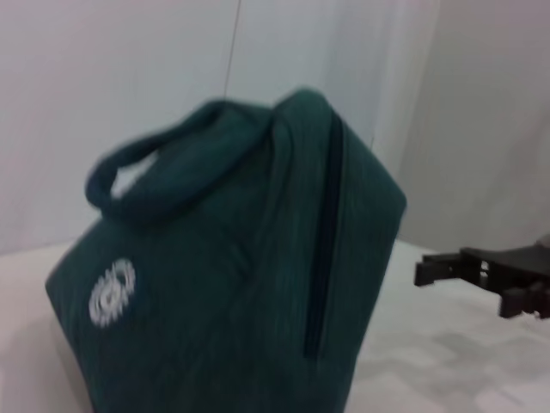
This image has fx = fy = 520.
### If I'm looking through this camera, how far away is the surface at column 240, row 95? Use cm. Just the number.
79.4

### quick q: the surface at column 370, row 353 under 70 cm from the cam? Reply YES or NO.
YES

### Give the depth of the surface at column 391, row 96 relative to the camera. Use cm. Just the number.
136.9

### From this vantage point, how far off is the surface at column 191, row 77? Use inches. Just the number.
27.0

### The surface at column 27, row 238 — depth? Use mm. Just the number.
547

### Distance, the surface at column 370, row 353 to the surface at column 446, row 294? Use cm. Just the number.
25.2

